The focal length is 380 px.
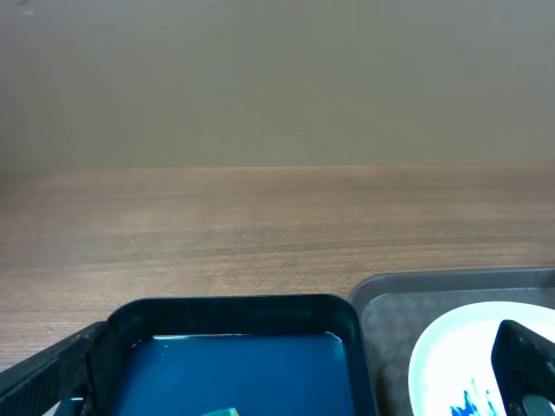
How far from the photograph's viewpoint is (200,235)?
457 millimetres

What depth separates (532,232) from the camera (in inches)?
16.74

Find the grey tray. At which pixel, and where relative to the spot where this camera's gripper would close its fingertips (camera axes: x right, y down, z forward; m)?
(458, 283), offset (0.165, 0.038, 0.248)

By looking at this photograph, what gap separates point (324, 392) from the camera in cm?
26.0

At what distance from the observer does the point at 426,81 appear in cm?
54.7

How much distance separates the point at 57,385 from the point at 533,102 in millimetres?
679

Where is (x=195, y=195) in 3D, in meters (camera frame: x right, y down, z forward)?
(-0.115, -0.017, 0.546)

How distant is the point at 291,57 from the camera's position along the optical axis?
541 millimetres

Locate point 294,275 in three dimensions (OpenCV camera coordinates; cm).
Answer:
(1.8, 6.9, 38.2)

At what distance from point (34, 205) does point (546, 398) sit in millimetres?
621

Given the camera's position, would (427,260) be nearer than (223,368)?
No

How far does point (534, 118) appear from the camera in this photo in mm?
564

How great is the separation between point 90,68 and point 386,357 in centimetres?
55.4

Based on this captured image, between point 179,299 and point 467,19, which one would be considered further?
point 467,19

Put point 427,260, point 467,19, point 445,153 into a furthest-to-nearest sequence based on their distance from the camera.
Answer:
point 445,153
point 467,19
point 427,260

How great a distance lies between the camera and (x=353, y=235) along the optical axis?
0.440 metres

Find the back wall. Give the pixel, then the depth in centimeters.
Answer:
(306, 80), 55.6 centimeters

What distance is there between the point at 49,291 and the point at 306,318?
10.15 inches

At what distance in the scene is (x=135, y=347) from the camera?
307 millimetres
